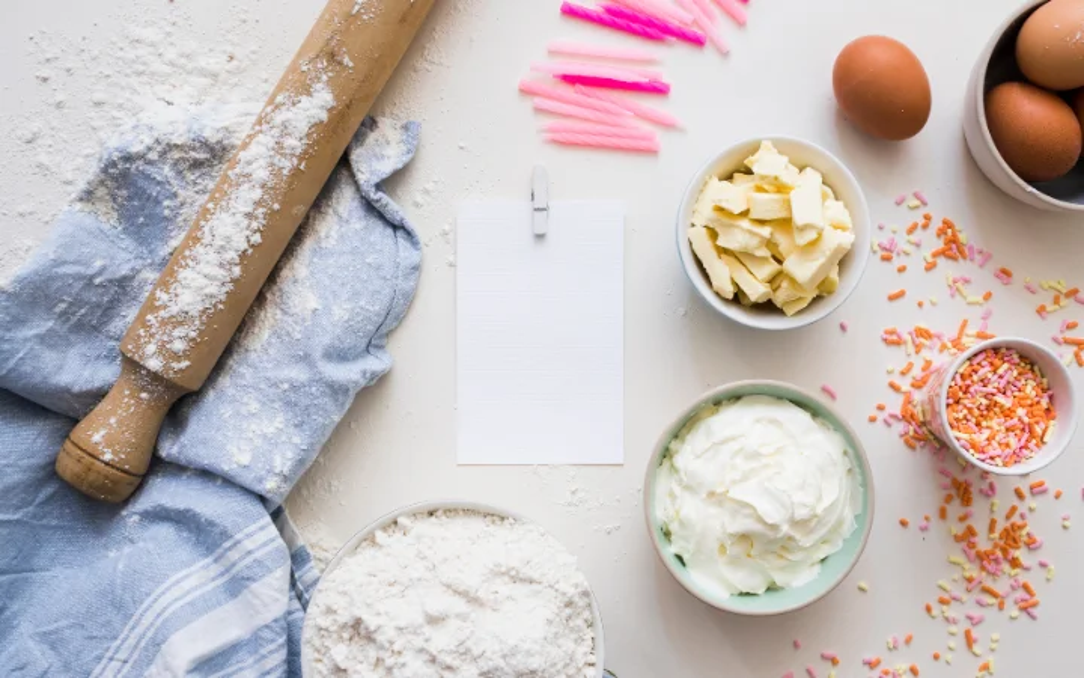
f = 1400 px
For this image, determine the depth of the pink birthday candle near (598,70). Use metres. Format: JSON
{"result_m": 0.751}
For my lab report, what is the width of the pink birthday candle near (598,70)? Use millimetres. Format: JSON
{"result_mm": 6}
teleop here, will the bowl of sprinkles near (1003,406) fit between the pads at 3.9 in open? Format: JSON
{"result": true}
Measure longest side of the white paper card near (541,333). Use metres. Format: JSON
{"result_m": 0.138}
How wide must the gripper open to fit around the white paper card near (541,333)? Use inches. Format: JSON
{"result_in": 3.5}
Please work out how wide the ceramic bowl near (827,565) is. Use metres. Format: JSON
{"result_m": 0.116}
